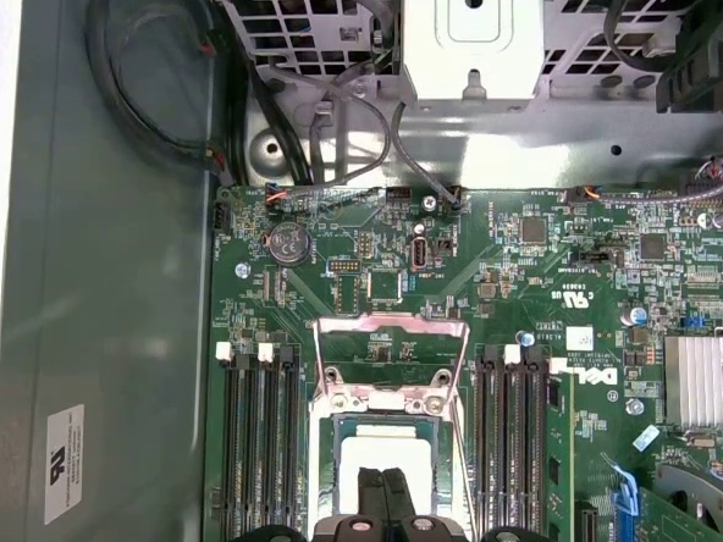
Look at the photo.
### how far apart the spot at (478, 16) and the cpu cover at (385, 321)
approx. 13.8 cm

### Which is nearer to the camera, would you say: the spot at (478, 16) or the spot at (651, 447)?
the spot at (478, 16)

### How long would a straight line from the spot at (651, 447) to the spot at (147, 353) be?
approx. 23.5 cm

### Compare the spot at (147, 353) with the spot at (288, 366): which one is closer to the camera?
the spot at (147, 353)

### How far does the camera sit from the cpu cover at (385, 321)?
approx. 24.2 cm

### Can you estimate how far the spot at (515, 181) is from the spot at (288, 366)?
approx. 15.3 cm

